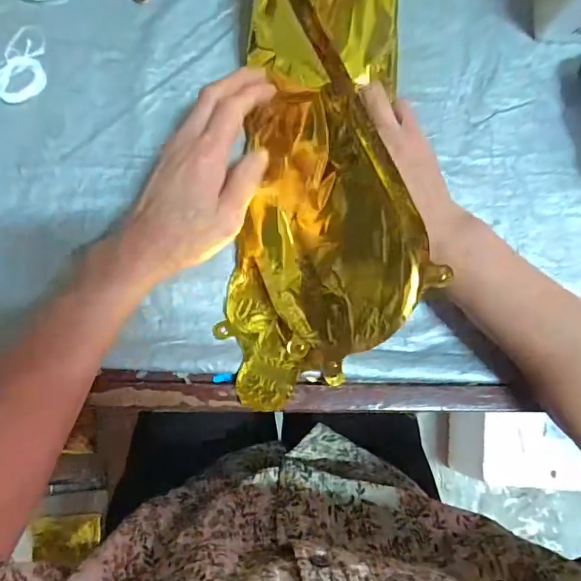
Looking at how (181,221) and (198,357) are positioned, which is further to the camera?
(198,357)

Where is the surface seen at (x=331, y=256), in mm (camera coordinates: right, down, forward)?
(29, -23, 347)

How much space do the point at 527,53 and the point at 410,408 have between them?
32.3cm

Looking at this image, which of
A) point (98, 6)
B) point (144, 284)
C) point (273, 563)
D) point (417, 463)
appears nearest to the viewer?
point (273, 563)

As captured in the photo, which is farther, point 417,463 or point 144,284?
point 417,463

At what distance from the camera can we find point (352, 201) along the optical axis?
1.115 ft

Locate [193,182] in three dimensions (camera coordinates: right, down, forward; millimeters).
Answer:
(-67, -71, 320)

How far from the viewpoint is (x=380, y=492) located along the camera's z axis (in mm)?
393

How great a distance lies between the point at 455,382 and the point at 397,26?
30.6 centimetres

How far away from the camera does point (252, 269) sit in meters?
0.38

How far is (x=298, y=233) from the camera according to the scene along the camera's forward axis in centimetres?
36.0

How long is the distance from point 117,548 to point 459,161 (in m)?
0.40

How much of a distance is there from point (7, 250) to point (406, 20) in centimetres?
38.8

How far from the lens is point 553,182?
0.41m

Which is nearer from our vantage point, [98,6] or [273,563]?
[273,563]

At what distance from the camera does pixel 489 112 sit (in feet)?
1.41

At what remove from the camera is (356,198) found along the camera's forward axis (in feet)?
1.11

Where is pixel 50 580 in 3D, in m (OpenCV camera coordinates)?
(-0.137, 0.166, 0.237)

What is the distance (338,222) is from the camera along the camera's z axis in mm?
347

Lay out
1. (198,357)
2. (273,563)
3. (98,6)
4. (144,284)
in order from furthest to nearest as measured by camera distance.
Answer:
(98,6), (198,357), (144,284), (273,563)

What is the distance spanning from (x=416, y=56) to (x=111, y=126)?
26.5 centimetres

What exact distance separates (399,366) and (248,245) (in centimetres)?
15.3

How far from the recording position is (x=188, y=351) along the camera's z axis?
35.5 centimetres
